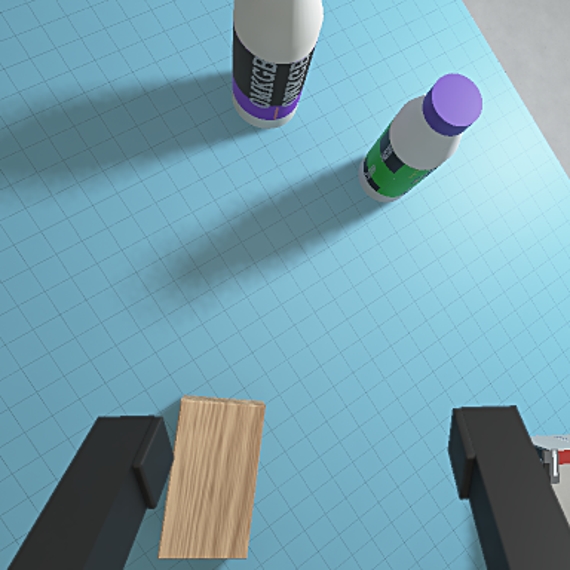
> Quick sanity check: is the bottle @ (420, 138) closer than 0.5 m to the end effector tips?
Yes.
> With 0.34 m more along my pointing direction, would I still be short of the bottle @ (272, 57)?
No.
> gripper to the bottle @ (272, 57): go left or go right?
Left.
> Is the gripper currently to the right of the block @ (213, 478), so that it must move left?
Yes.
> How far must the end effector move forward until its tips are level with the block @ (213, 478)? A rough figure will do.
0.12 m.
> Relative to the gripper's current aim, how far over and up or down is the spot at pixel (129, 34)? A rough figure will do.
Left: 0.14 m, up: 0.08 m.
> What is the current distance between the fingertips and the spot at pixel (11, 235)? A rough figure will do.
0.29 m.
